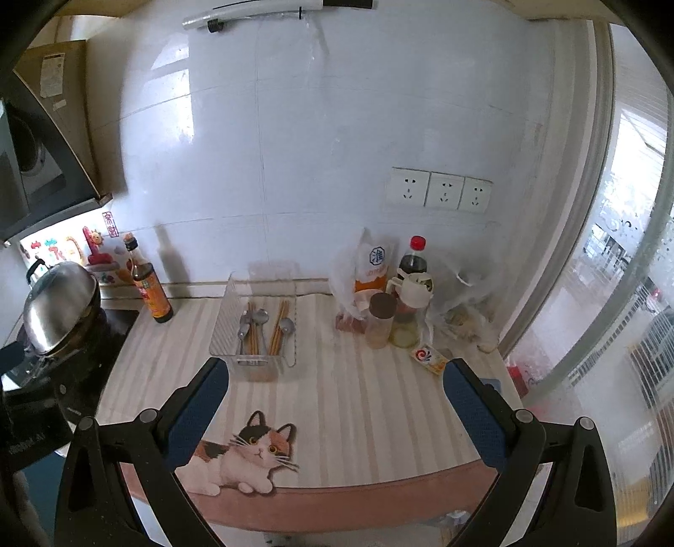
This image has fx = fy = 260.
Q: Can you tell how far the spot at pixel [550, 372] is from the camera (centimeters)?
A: 45.6 cm
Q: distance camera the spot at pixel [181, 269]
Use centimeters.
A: 60.7 cm
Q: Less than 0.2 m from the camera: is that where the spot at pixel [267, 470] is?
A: no
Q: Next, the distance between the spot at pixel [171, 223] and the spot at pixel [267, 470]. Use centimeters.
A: 56.2 cm
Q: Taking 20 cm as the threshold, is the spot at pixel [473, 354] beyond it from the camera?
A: yes
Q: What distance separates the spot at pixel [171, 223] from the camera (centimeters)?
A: 51.7 cm
